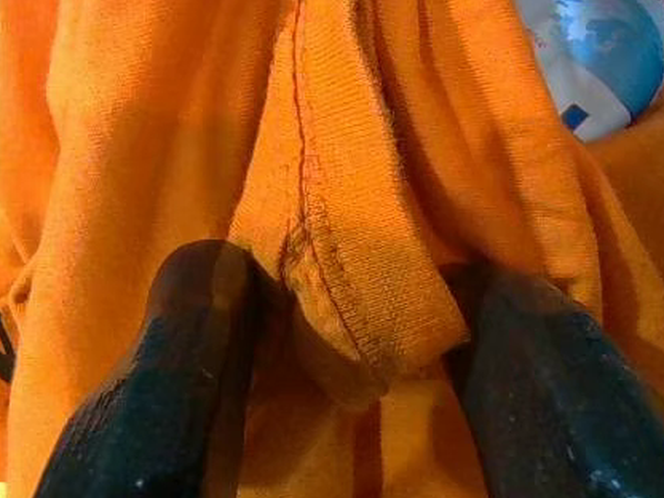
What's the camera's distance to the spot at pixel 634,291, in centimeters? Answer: 10.4 cm
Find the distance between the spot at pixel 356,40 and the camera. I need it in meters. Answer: 0.089 m
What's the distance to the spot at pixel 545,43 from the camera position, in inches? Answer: 4.9 in
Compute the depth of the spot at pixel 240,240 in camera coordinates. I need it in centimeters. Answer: 10.2 cm
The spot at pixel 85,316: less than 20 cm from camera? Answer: yes
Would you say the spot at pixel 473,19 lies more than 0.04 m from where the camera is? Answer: yes
